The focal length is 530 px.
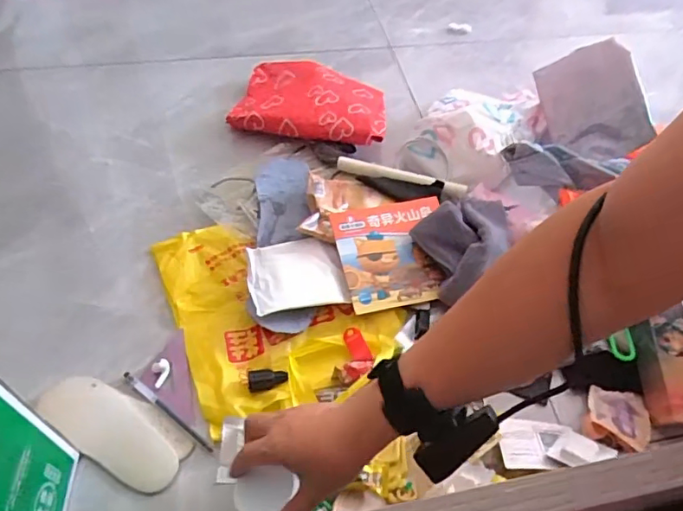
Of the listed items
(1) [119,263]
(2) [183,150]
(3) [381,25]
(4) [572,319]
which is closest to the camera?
(4) [572,319]

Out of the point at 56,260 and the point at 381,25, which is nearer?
the point at 56,260

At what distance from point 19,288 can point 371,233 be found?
0.450 metres

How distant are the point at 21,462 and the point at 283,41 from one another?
0.897 metres

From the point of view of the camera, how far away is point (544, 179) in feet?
2.361

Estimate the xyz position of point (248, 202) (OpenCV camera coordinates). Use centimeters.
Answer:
(-13.0, -7.5, 75.2)

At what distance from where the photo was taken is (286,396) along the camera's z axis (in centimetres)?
56.5

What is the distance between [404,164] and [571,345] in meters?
0.527

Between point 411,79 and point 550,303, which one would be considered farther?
point 411,79

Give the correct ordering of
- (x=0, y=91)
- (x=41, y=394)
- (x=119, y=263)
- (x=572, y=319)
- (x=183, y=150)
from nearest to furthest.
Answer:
(x=572, y=319)
(x=41, y=394)
(x=119, y=263)
(x=183, y=150)
(x=0, y=91)

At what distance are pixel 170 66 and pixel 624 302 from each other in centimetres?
95.4

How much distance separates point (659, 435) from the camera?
57.5 centimetres

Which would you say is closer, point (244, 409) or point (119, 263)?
point (244, 409)

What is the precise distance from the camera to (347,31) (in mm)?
1108

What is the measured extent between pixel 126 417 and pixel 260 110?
50.6 cm

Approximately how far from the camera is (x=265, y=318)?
23.99 inches

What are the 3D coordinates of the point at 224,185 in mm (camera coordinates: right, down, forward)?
(-172, -104, 788)

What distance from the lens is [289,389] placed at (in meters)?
0.575

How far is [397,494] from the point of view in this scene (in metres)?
0.515

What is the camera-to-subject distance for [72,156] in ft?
2.670

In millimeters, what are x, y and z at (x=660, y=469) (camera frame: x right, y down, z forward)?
(126, 85, 208)

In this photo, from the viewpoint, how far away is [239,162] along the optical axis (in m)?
0.828

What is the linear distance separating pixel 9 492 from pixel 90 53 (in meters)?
0.986
